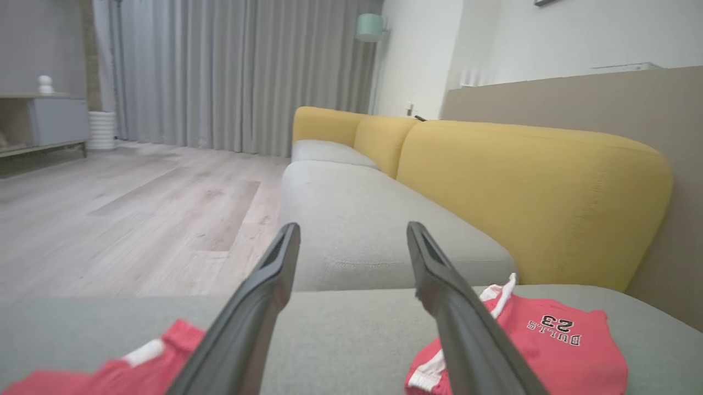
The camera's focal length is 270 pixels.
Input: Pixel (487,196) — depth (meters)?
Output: 0.883 m from the camera.
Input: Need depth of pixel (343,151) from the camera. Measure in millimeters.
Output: Somewhere near 2149 mm.
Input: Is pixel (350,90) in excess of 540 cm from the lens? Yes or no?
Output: no
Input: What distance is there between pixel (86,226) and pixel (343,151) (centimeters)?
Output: Around 159.5 cm.
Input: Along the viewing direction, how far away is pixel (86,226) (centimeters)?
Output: That's 114.8 cm.
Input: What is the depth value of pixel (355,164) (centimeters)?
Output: 172.8 cm, roughly.
